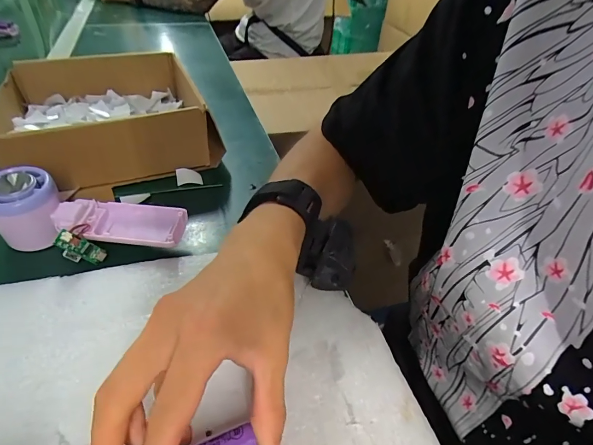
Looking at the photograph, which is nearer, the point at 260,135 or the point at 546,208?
the point at 546,208

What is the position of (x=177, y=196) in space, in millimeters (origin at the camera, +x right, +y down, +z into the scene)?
(-131, -28, 385)

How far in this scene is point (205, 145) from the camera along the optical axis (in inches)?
15.68

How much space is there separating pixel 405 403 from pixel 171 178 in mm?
320

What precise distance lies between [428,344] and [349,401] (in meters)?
0.122

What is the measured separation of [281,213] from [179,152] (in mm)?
192

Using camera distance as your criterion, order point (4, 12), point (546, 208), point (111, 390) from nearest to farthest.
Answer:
point (111, 390) < point (546, 208) < point (4, 12)

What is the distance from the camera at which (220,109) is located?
547mm

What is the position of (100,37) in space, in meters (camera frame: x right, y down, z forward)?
(-0.465, -0.434, 0.843)

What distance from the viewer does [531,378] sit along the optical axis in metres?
0.229

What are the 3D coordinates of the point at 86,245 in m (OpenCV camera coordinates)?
(-0.176, 0.019, 0.288)

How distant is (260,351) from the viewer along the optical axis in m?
0.183

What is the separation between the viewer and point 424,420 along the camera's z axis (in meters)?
0.219

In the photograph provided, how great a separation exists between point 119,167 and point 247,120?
0.695ft

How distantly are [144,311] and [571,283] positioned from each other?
0.273m

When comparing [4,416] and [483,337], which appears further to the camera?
[483,337]

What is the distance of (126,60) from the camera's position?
503 millimetres

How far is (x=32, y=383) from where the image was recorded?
8.41 inches

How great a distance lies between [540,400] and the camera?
23.0 centimetres

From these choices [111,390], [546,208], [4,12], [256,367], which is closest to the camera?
[111,390]

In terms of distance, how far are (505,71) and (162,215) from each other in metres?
0.270

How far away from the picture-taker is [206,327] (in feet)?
0.529

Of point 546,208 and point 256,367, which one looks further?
point 546,208
